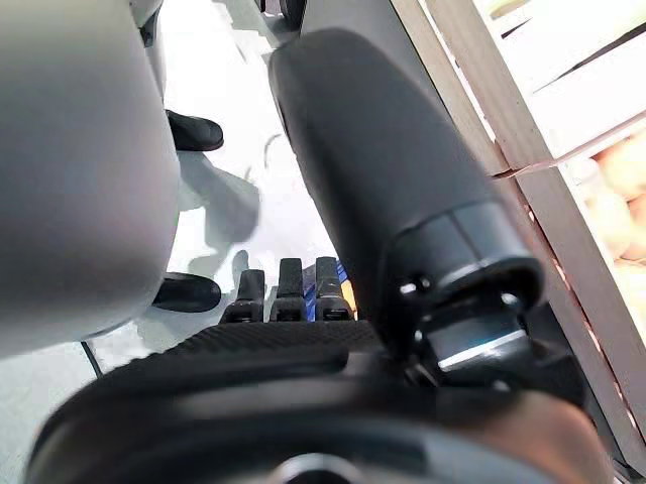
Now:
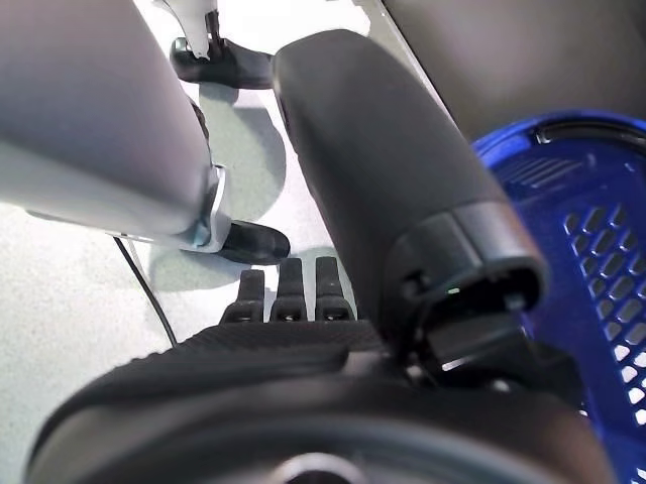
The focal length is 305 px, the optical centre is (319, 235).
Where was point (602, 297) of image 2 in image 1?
hidden
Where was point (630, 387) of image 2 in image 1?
hidden
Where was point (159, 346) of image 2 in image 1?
[121, 358]
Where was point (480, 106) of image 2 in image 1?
hidden
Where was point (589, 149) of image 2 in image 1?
hidden
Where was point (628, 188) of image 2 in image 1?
hidden
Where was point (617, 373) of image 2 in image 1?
hidden
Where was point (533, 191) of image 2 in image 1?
hidden
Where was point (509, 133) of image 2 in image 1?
hidden
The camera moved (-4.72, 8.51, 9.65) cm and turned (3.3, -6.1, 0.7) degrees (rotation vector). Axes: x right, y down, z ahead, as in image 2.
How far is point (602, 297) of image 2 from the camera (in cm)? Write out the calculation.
Same point in image 1: hidden, so can't triangulate
Depth by eye ≈ 36.0 cm
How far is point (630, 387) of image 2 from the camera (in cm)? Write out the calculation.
Same point in image 1: hidden, so can't triangulate
Depth by eye ≈ 35.3 cm
